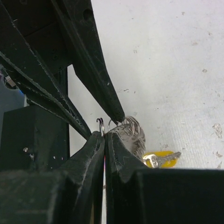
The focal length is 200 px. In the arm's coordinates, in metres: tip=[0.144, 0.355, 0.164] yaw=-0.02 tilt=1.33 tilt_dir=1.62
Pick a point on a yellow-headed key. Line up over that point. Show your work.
Yellow-headed key: at (162, 158)
Spot straight below the gripper: (137, 172)
Error right in the picture ≈ 0.037 m
Error up in the picture ≈ 0.016 m
Picture right, in the arm's axes = (cos(yaw), sin(yaw)) = (cos(-0.02), sin(-0.02)) = (1.000, -0.020)
Picture up, in the arm's axes = (-sin(yaw), cos(yaw)) = (0.020, 1.000)
Move = error right * picture right + error up * picture up = 0.037 * (1.000, -0.020) + 0.016 * (0.020, 1.000) = (0.037, 0.015) m
Target = tip + move = (0.144, 0.355) + (0.037, 0.015) = (0.181, 0.370) m
Distance to move = sqrt(0.037^2 + 0.015^2) = 0.040 m
Lined up to begin with (within 0.02 m)? 0.040 >= 0.02, so no
